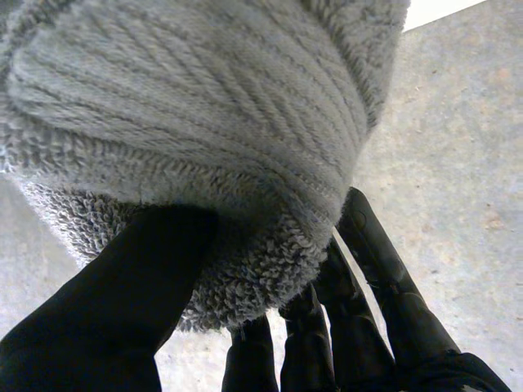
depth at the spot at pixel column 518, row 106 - 571 millimetres
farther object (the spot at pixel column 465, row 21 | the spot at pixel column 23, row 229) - the spot at pixel column 23, row 229
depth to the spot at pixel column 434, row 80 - 631 millimetres
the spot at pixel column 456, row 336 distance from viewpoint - 614 millimetres
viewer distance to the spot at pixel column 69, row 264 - 1159 millimetres
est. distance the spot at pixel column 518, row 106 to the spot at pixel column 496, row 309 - 371 millimetres
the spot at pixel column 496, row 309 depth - 584 millimetres
